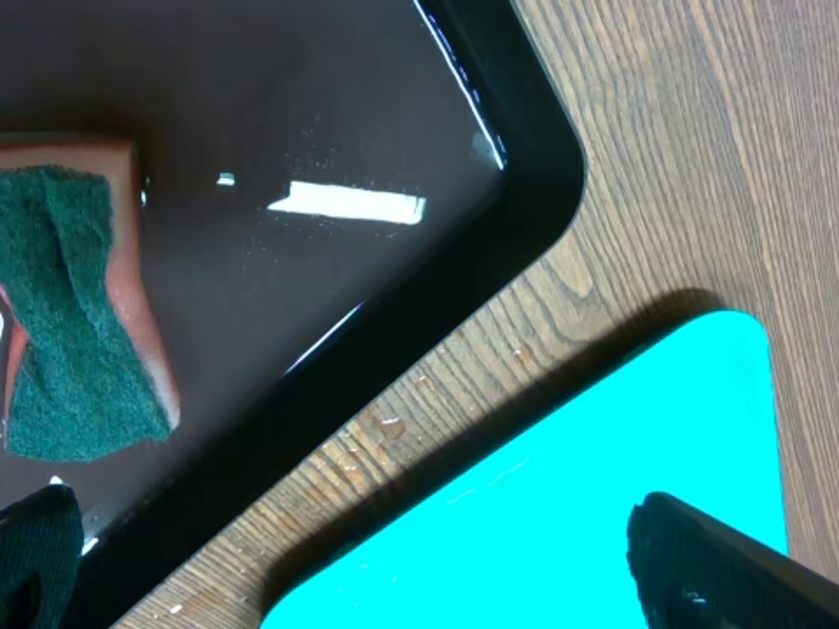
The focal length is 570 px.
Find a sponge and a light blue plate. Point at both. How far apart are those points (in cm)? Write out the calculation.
Sponge: at (27, 207), depth ≈ 14.1 cm
Light blue plate: at (500, 556), depth ≈ 31.3 cm
Offset in the image plane ≈ 22.8 cm
Depth offset = 31.3 - 14.1 = 17.2 cm
Straight-line distance = √(offset in the image plane² + depth offset²) = √(22.8² + 17.2²) = 28.6 cm
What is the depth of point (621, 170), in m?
0.238
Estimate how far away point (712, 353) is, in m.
0.298
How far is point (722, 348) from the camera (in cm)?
29.5
